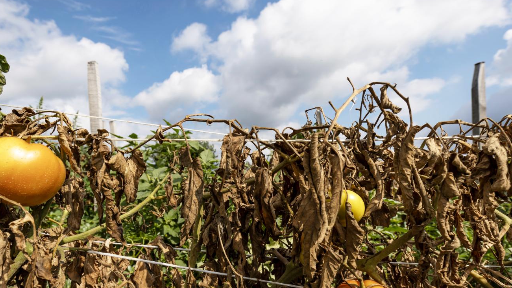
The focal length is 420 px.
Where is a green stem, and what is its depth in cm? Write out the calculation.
Pixel: (122, 216)
Opposite edges: (61, 244), (170, 173)
Apparent size = sqrt((170 - 61)^2 + (244 - 173)^2) = 130 px
True size: about 16.0 cm
Depth = focal length * true size / apparent size = 420 * 16.0 / 130 = 51.7 cm
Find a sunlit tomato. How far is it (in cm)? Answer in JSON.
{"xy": [17, 170], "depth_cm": 41.5}
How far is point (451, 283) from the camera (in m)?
0.457
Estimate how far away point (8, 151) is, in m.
0.417
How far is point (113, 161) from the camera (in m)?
0.465
